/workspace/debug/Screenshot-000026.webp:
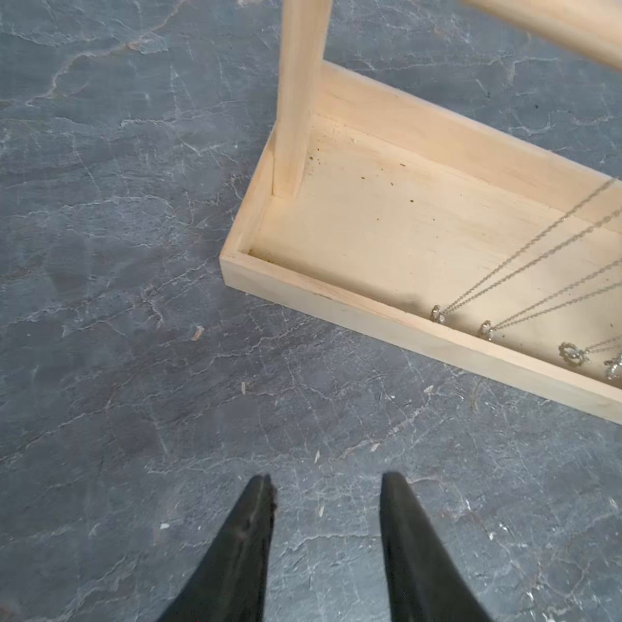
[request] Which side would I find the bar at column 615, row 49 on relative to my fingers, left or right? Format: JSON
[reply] {"answer": "right"}
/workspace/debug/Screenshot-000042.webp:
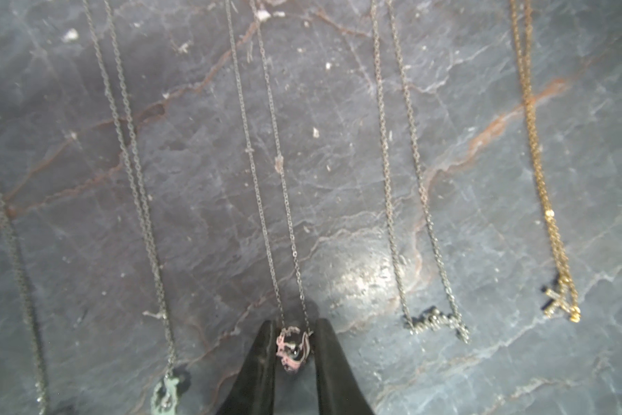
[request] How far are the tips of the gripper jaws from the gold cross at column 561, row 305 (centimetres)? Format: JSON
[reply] {"answer_cm": 12}
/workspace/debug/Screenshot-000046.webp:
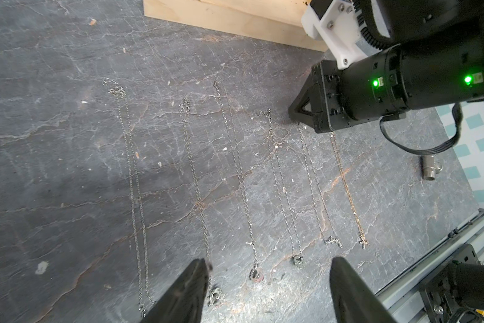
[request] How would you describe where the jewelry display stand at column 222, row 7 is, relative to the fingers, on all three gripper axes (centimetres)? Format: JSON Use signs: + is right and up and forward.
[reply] {"right_cm": -5, "up_cm": 13, "forward_cm": 25}
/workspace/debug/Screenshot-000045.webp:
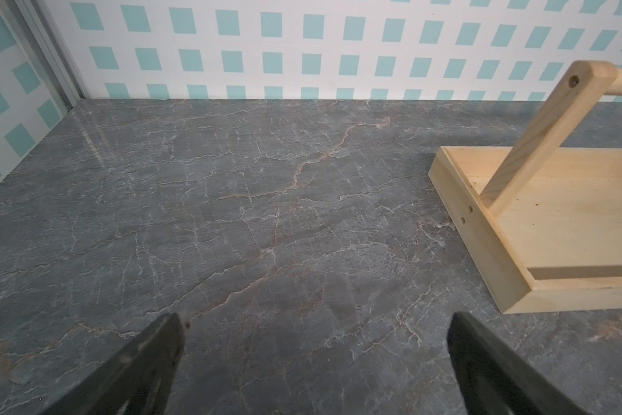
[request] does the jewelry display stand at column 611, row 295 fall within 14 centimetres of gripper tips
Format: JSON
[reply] {"answer": false}
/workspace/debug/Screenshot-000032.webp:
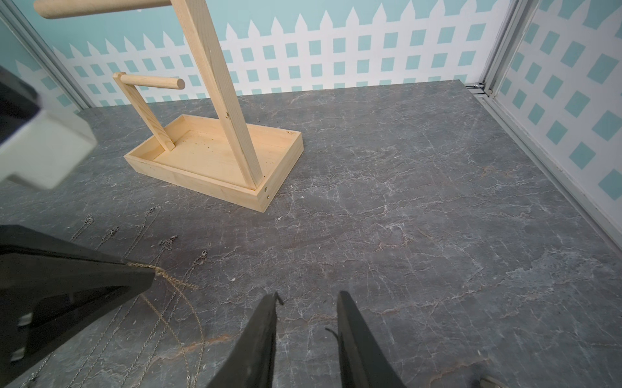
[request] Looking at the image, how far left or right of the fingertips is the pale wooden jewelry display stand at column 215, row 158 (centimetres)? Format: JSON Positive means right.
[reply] {"right_cm": -18}
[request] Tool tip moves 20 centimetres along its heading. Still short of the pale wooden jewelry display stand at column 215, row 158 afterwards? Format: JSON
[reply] {"answer": true}
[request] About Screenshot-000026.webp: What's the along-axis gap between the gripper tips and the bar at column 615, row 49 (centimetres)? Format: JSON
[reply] {"answer_cm": 7}
